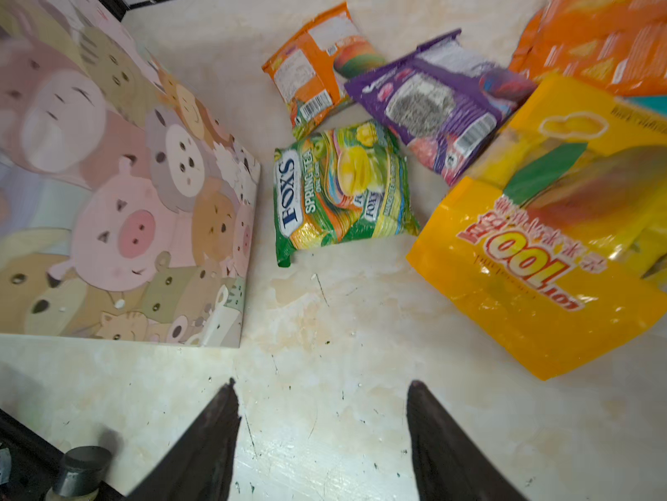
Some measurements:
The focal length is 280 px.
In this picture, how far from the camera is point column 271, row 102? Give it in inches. 14.8 inches
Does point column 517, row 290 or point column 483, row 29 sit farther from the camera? point column 483, row 29
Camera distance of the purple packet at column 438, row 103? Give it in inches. 9.7 inches
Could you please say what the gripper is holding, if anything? It is holding nothing.
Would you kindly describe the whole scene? Several colourful snack or candy packets lie on a pale, marbled surface, in orange, purple, green and yellow. A box decorated with cartoon animals, including a pink pig, is on the left. Two dark gripper fingers reach in from the bottom of the view.
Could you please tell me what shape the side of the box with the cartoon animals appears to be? Roughly rectangular
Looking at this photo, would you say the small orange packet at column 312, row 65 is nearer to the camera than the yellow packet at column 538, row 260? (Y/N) N
